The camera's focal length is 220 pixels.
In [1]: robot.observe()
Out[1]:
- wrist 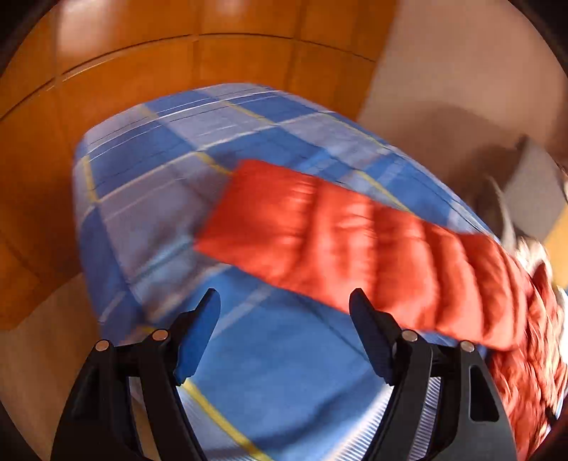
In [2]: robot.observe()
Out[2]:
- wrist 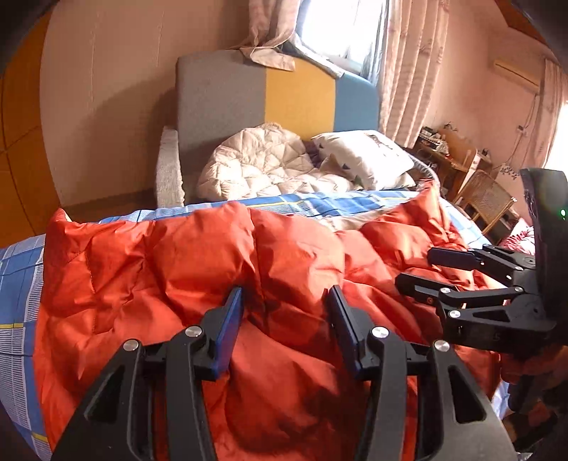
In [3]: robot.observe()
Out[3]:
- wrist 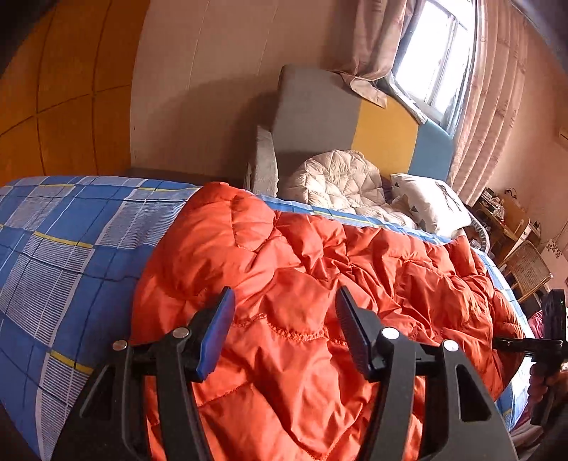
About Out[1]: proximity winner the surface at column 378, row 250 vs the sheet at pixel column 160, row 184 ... The surface at column 378, row 250
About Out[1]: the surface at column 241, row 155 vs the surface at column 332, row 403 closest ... The surface at column 332, row 403
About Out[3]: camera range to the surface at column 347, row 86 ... 31.5 in
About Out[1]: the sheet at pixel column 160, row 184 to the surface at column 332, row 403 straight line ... 10.5 in
